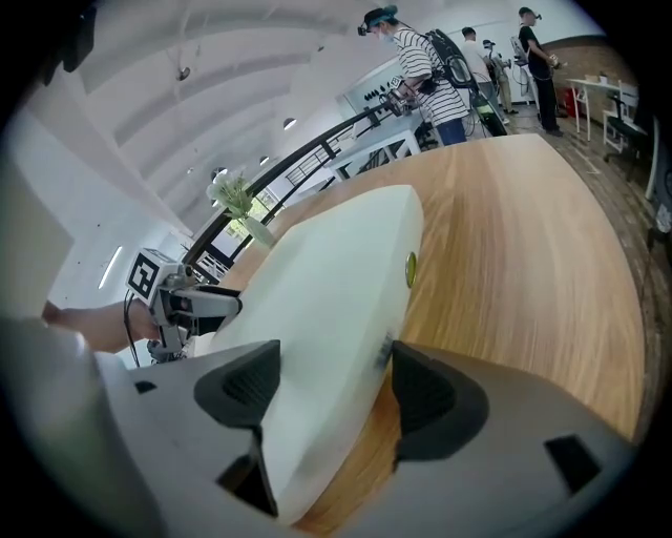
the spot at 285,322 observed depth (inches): 4.2
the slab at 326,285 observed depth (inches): 4.2
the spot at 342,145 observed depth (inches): 48.2
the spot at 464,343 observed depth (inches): 3.5
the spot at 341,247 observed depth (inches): 4.7
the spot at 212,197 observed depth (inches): 14.9
